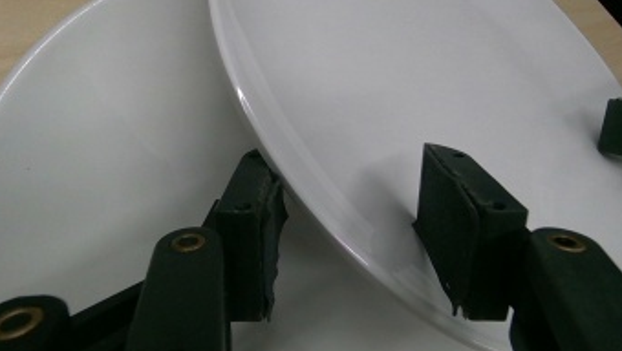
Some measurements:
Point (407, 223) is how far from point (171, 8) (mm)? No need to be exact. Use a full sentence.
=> The distance from point (171, 8) to point (407, 223) is 98 millimetres.
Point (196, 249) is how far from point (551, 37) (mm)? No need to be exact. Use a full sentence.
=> The distance from point (551, 37) to point (196, 249) is 206 millimetres.
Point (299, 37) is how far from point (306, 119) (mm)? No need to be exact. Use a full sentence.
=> The distance from point (306, 119) to point (299, 37) is 30 millimetres.
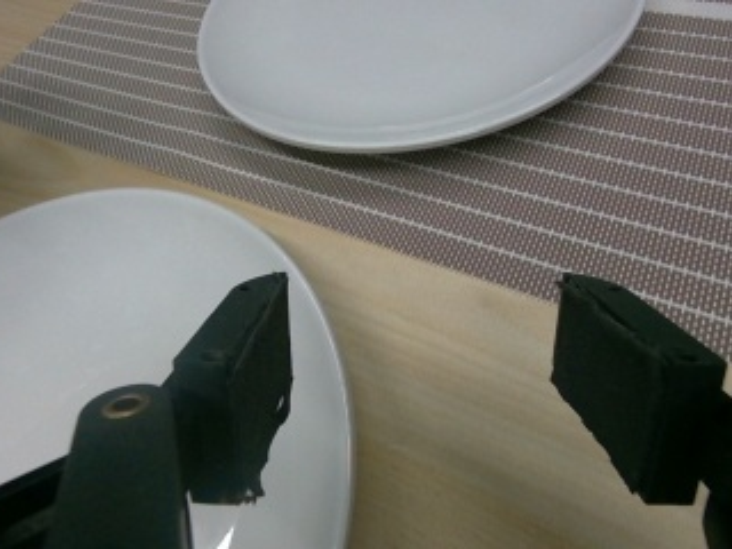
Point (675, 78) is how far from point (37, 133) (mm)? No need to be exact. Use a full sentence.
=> The distance from point (37, 133) to point (675, 78) is 297 millimetres.
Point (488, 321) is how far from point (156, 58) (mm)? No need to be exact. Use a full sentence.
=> The distance from point (156, 58) to point (488, 321) is 230 millimetres.
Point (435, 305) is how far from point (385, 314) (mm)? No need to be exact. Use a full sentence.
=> The distance from point (385, 314) to point (435, 305) is 17 millimetres.
